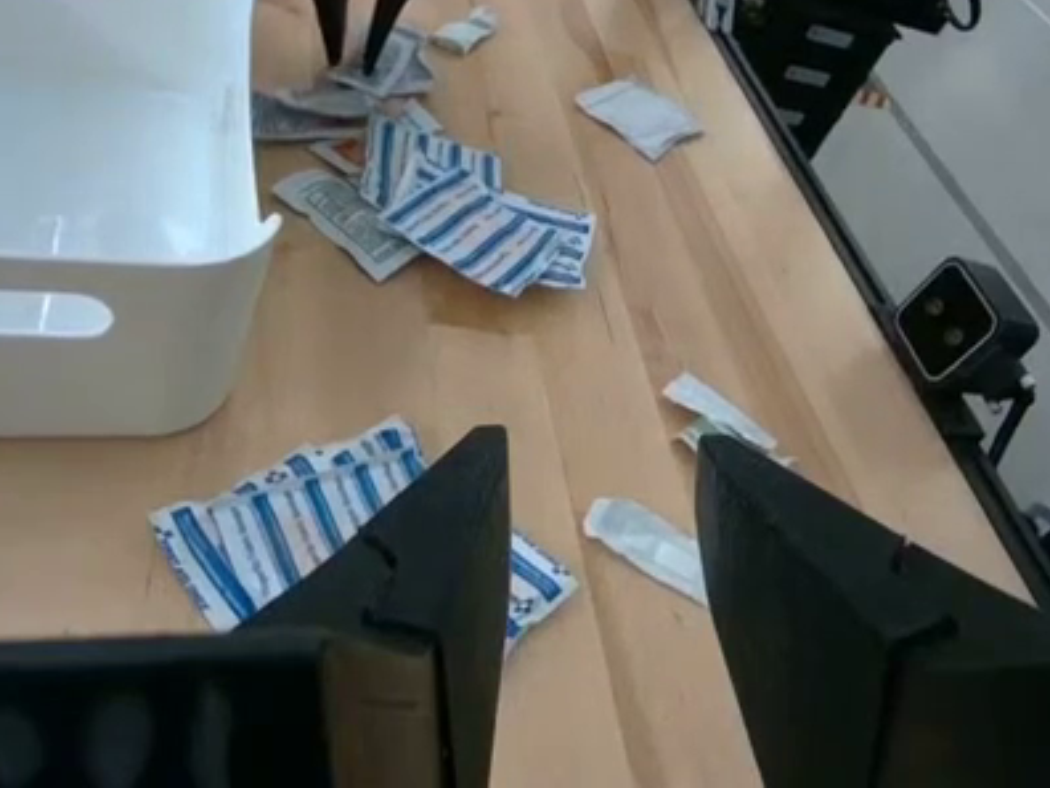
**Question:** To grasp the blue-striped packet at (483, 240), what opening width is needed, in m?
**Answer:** roughly 0.061 m

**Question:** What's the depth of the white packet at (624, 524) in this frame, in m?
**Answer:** I'd estimate 0.290 m.

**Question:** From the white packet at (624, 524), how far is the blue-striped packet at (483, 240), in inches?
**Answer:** About 5.1 in.

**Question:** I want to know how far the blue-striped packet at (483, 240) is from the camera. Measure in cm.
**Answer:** Around 35.4 cm.

